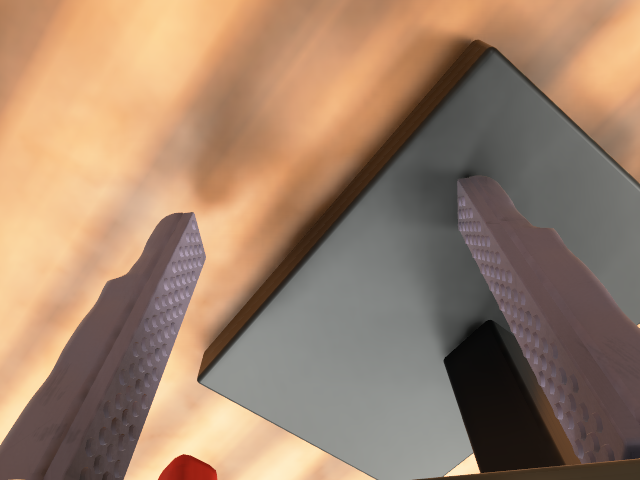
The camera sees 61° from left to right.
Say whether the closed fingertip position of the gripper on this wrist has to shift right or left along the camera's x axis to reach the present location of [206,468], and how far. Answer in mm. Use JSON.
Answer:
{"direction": "left", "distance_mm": 33}

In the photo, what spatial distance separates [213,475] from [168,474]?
0.01 meters

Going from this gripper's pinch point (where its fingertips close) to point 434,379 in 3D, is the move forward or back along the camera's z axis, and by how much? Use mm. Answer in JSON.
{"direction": "forward", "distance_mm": 30}

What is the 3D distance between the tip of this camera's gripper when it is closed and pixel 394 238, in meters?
0.02

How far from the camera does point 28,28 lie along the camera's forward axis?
157 mm

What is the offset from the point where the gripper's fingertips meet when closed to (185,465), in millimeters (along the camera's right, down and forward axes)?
(-38, 66, -26)

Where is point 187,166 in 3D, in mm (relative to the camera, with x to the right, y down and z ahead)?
(-44, -24, 178)

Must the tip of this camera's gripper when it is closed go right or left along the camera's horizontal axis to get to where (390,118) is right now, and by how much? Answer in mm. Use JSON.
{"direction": "right", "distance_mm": 20}

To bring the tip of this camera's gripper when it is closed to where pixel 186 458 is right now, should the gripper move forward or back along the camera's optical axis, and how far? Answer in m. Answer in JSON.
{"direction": "back", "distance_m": 0.024}

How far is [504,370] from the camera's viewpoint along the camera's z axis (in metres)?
0.17

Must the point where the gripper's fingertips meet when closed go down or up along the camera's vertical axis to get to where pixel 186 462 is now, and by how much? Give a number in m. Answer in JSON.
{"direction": "down", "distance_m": 0.065}

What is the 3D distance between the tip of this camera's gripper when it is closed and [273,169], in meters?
0.03

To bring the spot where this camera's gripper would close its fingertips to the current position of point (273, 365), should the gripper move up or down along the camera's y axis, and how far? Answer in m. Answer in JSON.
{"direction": "down", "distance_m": 0.052}

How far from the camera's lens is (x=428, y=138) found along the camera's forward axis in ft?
0.51

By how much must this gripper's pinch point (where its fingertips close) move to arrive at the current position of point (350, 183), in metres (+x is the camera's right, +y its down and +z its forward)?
(0.008, -0.012, 0.011)

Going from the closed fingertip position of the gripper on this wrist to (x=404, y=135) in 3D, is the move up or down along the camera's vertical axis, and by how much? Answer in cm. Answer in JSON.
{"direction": "up", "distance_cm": 2.5}

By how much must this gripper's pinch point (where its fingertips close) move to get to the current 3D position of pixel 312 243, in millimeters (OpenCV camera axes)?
(-5, 8, 7)

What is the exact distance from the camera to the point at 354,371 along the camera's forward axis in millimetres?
196
